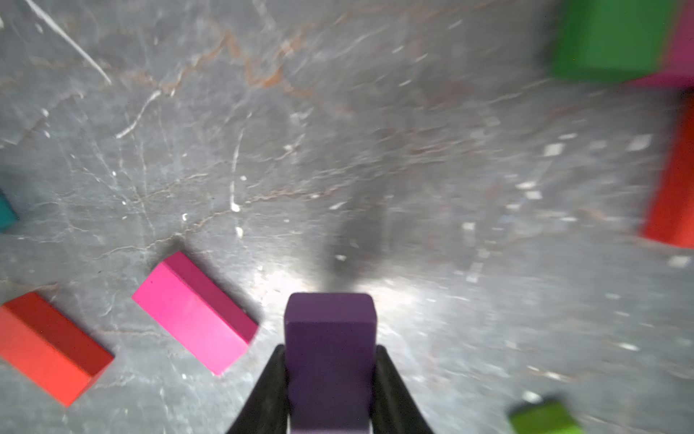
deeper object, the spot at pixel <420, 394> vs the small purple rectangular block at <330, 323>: spot at pixel <420, 394>
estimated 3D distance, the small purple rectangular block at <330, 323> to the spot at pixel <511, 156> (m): 0.11
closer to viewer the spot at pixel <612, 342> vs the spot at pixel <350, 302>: spot at pixel <350, 302>
